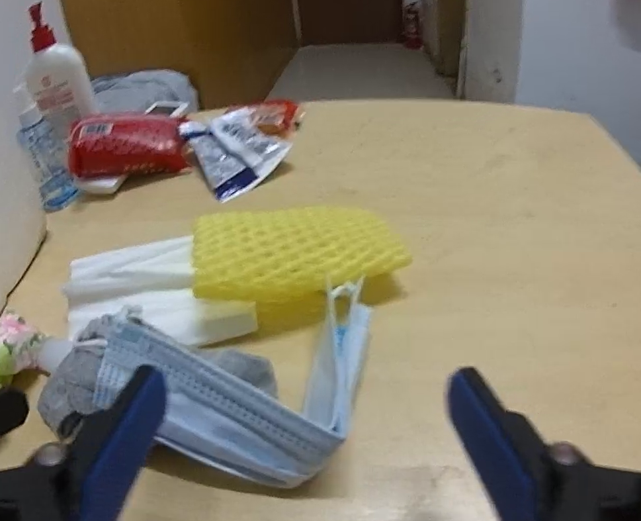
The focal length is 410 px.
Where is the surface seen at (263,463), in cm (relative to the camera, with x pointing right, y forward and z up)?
(-2.0, 13.2, -7.3)

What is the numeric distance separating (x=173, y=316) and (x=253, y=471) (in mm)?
104

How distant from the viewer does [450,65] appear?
256.2 cm

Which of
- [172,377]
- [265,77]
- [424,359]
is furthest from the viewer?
[265,77]

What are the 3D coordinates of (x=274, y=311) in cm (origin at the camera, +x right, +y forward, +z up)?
(-2.5, 21.9, -2.8)

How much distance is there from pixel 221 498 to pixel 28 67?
1.424 ft

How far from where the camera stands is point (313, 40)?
140.17 inches

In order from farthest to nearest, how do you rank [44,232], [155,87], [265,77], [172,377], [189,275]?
[265,77], [155,87], [44,232], [189,275], [172,377]

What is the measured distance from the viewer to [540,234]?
0.814 ft

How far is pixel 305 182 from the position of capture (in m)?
0.32

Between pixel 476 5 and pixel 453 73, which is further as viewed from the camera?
pixel 453 73

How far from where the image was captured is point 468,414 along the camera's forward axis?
0.10 m

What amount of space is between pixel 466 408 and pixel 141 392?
83 millimetres

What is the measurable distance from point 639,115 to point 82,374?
1903mm

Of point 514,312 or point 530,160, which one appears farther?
point 530,160

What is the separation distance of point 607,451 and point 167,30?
68.51 inches

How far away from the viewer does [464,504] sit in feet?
0.44

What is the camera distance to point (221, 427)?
0.13 metres

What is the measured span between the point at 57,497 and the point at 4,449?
6.67 inches

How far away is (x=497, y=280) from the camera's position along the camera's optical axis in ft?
0.73

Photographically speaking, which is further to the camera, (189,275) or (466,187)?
(466,187)

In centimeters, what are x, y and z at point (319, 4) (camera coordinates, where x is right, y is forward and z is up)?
(0.7, 330.9, 242.5)

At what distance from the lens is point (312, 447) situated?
4.86 inches
